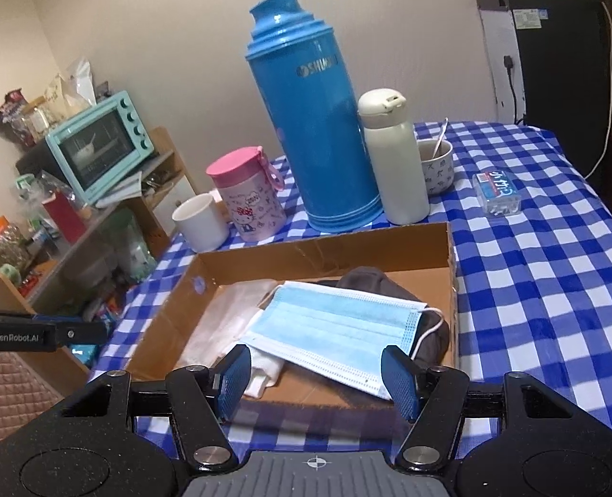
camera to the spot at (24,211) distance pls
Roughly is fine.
97 centimeters from the camera.
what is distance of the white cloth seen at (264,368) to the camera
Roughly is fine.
34 centimeters, roughly.
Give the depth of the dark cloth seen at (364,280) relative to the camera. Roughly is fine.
Looks like 36 centimeters.
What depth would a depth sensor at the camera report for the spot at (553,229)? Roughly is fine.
That's 38 centimeters.
